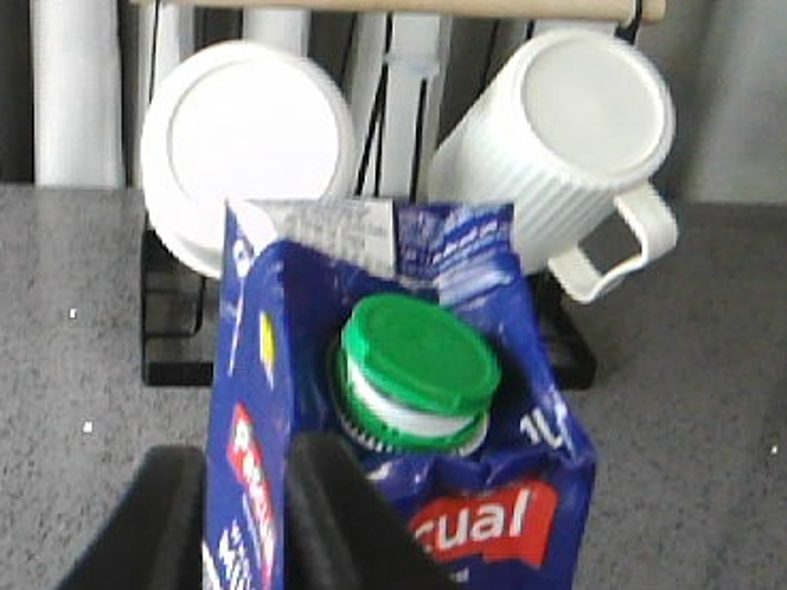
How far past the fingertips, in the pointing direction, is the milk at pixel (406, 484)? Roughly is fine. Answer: 6 cm from the fingertips.
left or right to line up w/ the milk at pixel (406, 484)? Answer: Confirmed: right.
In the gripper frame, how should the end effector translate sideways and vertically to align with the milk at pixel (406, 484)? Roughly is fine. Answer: Move 3 cm to the right and 3 cm down.
